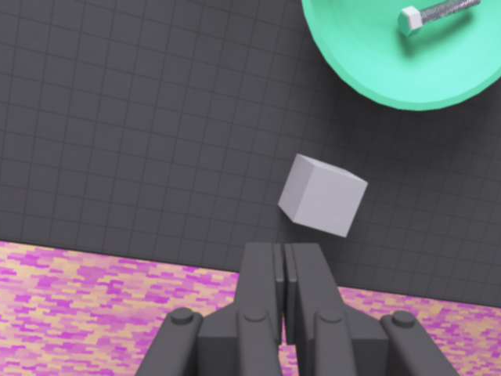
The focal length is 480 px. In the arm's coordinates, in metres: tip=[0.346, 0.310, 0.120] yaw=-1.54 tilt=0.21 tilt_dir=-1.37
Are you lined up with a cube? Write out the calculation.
Cube: at (322, 196)
Where the gripper would land: (243, 209)
Error right in the image: about 0.026 m
Error up in the image: about 0.012 m
Image right, in the arm's axes = (cos(yaw), sin(yaw)) = (cos(-1.54), sin(-1.54)) = (0.031, -1.000)
Image up, in the arm's axes = (-sin(yaw), cos(yaw)) = (1.000, 0.031)
Move = error right * image right + error up * image up = 0.026 * (0.031, -1.000) + 0.012 * (1.000, 0.031) = (0.013, -0.026) m
New position = tip + move = (0.346, 0.310) + (0.013, -0.026) = (0.359, 0.284) m
Length of the move = sqrt(0.013^2 + (-0.026)^2) = 0.029 m
Lined up (within 0.02 m)? 0.029 >= 0.02, so no
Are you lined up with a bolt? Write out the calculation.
Bolt: at (430, 14)
Where the gripper would land: (243, 209)
Error right in the image: about 0.072 m
Error up in the image: about 0.081 m
Image right, in the arm's axes = (cos(yaw), sin(yaw)) = (cos(-1.54), sin(-1.54)) = (0.031, -1.000)
Image up, in the arm's axes = (-sin(yaw), cos(yaw)) = (1.000, 0.031)
Move = error right * image right + error up * image up = 0.072 * (0.031, -1.000) + 0.081 * (1.000, 0.031) = (0.083, -0.069) m
New position = tip + move = (0.346, 0.310) + (0.083, -0.069) = (0.429, 0.241) m
Length of the move = sqrt(0.083^2 + (-0.069)^2) = 0.108 m
Lined up (within 0.02 m)? 0.108 >= 0.02, so no
